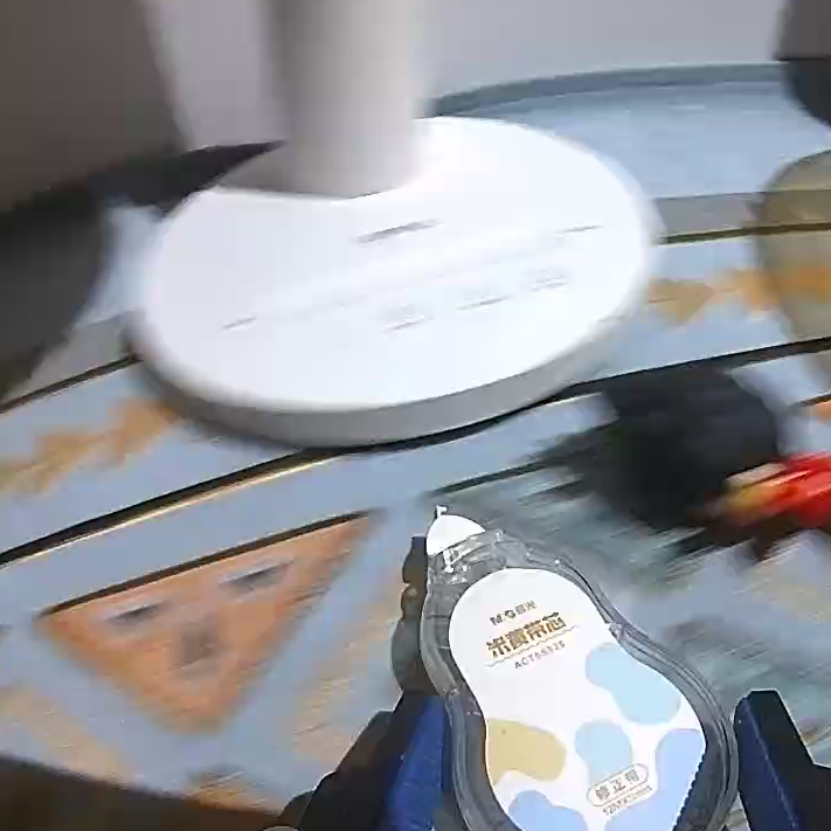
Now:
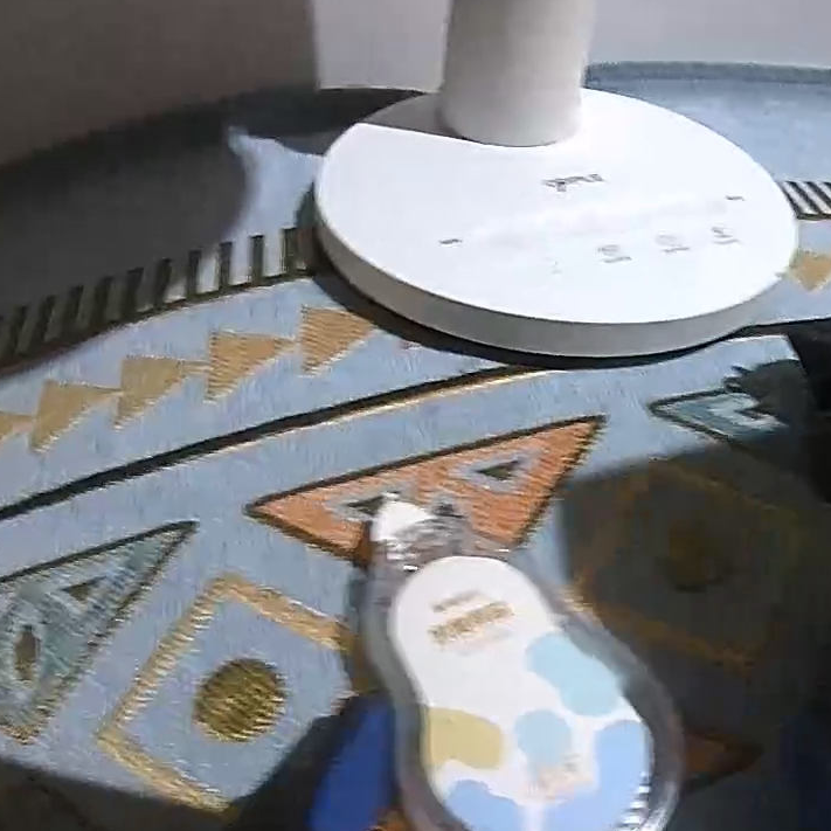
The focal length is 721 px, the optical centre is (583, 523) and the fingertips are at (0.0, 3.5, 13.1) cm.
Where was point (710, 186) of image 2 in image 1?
[552, 219]
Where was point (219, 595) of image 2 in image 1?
[9, 703]
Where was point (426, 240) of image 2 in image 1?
[216, 323]
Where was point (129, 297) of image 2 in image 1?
out of view
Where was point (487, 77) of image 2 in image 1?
[310, 127]
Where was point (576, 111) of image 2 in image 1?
[417, 150]
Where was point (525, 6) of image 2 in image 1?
[333, 47]
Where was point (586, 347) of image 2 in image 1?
[363, 431]
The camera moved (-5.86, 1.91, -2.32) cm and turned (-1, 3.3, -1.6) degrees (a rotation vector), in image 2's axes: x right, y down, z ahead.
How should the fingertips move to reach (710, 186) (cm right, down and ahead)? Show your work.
Match in image 1: (552, 219)
Lens distortion: noticeable, but triangulation still works here
With the camera's turn undone = (552, 219) rotated by (1, -3.3, 1.6) degrees = (519, 202)
Shift in x = 519 - 710 = -191 px
Pixels from centre = 519 - 583 = -64 px
Depth = (focal length * move right - pixels from centre * move ahead) / shift = (721 * (-5.86) - (-64) * (-2.32)) / (-191) = (-4225.06 - 148.48) / (-191) = -4373.54 / (-191) = 22.9 cm
Right of the camera ≈ 4.4 cm
Down from the camera ≈ -11.8 cm
From the fingertips = (right, down, depth) - fingertips = (4.4, -11.8, 22.9) - (0.0, 3.5, 13.1) = (4.4, -15.3, 9.8) cm
Between the fingers? no
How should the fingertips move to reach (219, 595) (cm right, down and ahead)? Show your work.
Match in image 1: (9, 703)
Lens distortion: too large to triangulate
Estimated depth ≈ 13.3 cm
Right of the camera ≈ -7.4 cm
Down from the camera ≈ 1.5 cm
From the fingertips = (right, down, depth) - fingertips = (-7.4, 1.5, 13.3) - (0.0, 3.5, 13.1) = (-7.4, -2.0, 0.2) cm
Between the fingers? no
